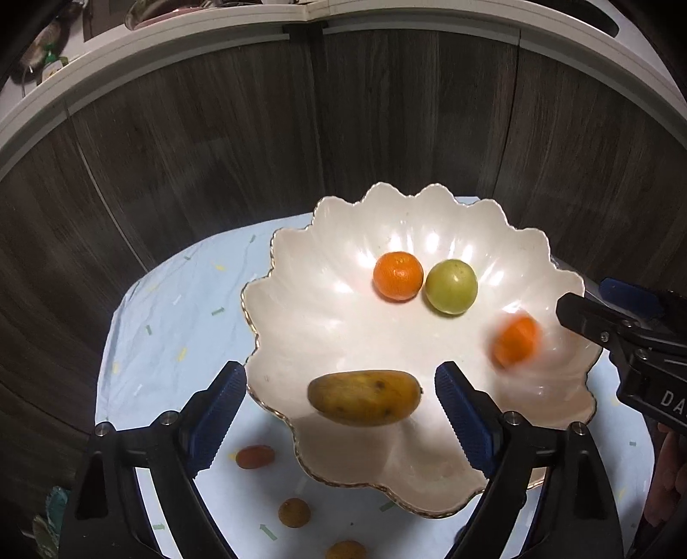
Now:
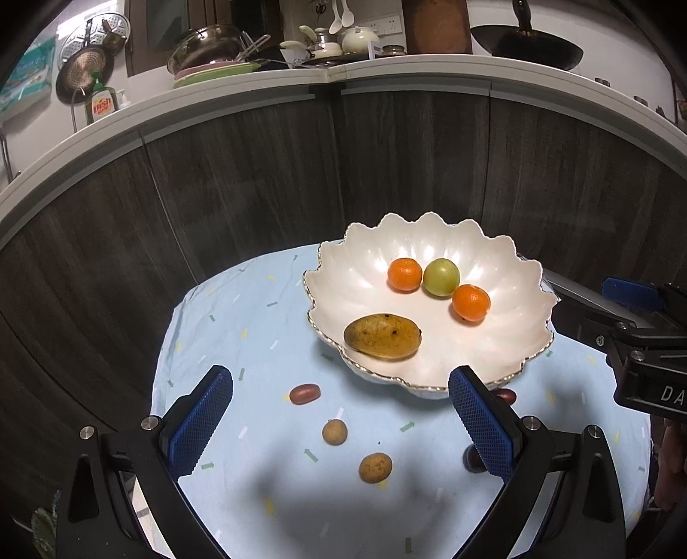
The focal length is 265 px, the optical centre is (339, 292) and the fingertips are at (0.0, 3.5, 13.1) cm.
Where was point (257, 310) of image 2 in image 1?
[199, 320]
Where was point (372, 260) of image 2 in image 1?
[353, 252]
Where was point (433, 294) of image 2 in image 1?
[438, 310]
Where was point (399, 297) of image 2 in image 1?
[389, 309]
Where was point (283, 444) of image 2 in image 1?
[233, 514]
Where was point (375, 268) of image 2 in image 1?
[357, 264]
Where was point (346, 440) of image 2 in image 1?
[309, 521]
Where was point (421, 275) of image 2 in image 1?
[421, 280]
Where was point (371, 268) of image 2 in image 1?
[350, 264]
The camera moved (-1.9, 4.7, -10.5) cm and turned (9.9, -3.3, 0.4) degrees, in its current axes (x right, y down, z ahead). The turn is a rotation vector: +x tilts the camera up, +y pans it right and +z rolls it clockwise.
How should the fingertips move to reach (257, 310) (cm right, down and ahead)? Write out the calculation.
Match in image 1: (199, 320)
Lens distortion: large, but it mostly cancels out here
Without the rotation = (199, 320) rotated by (-9.9, 3.3, -0.4) degrees = (214, 367)
Shift in y = 367 - 310 = 57 px
Pixels from centre = 367 - 292 = 75 px
Depth = (focal length × move down - pixels from centre × move ahead) / shift = (265 × 4.7 - 75 × (-10.5)) / 57 = (1245.5 - (-787.5)) / 57 = 2033 / 57 = 35.7 cm
Right of the camera ≈ -11.6 cm
Down from the camera ≈ 2.5 cm
Offset = (right, down, depth) - fingertips = (-11.6, 2.5, 35.7) - (0.0, 3.5, 13.1) = (-11.6, -1.0, 22.6) cm
Would the fingertips close on that exact spot? no
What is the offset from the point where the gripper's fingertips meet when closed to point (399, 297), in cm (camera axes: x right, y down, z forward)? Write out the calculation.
Match in image 1: (389, 309)
Lens distortion: small
Without the rotation = (389, 309) rotated by (-9.9, 3.3, -0.4) degrees = (407, 356)
Shift in y = 356 - 297 = 59 px
Pixels from centre = 356 - 292 = 64 px
Depth = (focal length × move down - pixels from centre × move ahead) / shift = (265 × 4.7 - 64 × (-10.5)) / 59 = (1245.5 - (-672)) / 59 = 1917.5 / 59 = 32.5 cm
Right of the camera = (x - centre x) × depth / focal length = (399 - 339) × 32.5 / 265 = 7.4 cm
Down from the camera = (y - centre y) × depth / focal length = (297 - 292) × 32.5 / 265 = 0.6 cm
Offset = (right, down, depth) - fingertips = (7.4, 0.6, 32.5) - (0.0, 3.5, 13.1) = (7.4, -2.9, 19.4) cm
Would the fingertips close on that exact spot? no
